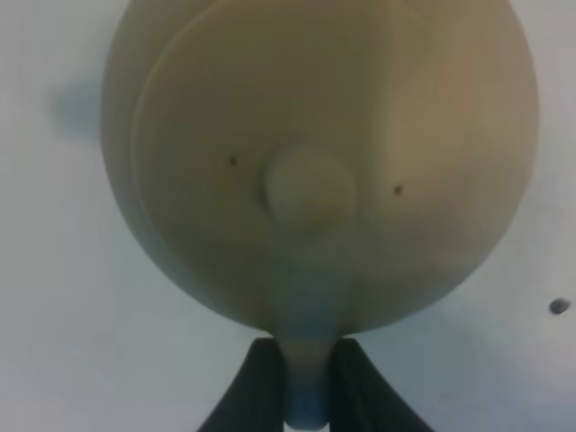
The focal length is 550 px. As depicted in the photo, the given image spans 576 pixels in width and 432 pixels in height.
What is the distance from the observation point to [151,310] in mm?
353

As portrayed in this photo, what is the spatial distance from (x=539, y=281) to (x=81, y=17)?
27.0 cm

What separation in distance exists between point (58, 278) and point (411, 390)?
0.799 feet

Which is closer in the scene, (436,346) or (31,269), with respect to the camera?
(436,346)

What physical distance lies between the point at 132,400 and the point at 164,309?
0.087 metres

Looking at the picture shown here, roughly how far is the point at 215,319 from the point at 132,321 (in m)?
0.065

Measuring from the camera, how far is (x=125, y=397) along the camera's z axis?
391 millimetres

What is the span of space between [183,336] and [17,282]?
0.457 ft

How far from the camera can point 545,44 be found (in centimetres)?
21.7

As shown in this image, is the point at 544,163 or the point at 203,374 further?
the point at 203,374

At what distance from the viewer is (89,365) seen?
0.394 metres

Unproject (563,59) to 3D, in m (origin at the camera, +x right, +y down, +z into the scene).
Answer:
(0.108, -0.060, 0.216)

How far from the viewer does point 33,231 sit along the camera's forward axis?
0.373 metres

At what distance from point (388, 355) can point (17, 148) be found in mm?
260

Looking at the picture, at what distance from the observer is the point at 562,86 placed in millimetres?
219

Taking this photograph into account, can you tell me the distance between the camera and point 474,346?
0.271 m

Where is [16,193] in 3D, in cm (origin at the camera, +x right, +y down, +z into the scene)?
(-17.9, -1.4, 36.5)

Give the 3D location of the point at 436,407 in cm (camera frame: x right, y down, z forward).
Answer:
(7.9, 10.2, 29.1)

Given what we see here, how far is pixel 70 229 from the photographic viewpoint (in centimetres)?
35.8

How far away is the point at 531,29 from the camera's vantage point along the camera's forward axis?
8.63 inches
